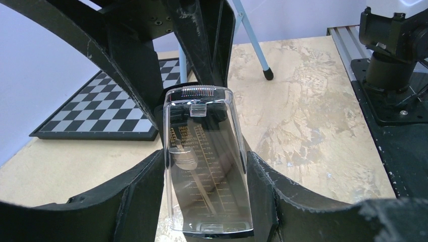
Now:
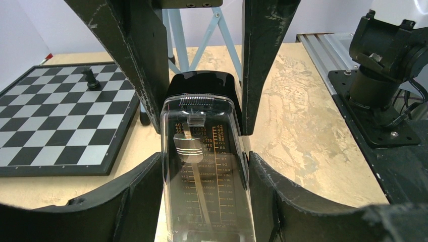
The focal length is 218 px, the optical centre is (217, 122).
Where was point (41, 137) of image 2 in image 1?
[109, 114]
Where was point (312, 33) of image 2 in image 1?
[343, 25]
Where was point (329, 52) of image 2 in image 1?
[358, 43]
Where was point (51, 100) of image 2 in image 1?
[116, 89]
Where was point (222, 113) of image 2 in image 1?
moved
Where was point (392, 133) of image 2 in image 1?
[401, 112]
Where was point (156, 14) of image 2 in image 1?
moved
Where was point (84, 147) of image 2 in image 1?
[138, 120]
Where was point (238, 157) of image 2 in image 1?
moved
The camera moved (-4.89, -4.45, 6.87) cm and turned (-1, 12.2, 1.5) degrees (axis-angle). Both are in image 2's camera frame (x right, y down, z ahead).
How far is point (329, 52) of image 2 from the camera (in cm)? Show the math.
Same point in image 1: (358, 43)
Lens distortion: small
Without the rotation = (358, 43) rotated by (1, -12.2, -1.5) degrees = (298, 44)
Parallax in x = 298 - 329 = -31 px
Pixels from centre = 298 - 217 = 81 px
Depth = (focal length * move right - pixels from centre * move ahead) / parallax = (218 * (-4.89) - 81 * 6.87) / (-31) = (-1066.02 - 556.47) / (-31) = -1622.49 / (-31) = 52.3 cm
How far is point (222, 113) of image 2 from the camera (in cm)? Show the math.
Same point in image 1: it moved, so can't triangulate
Estimated depth: about 11.1 cm
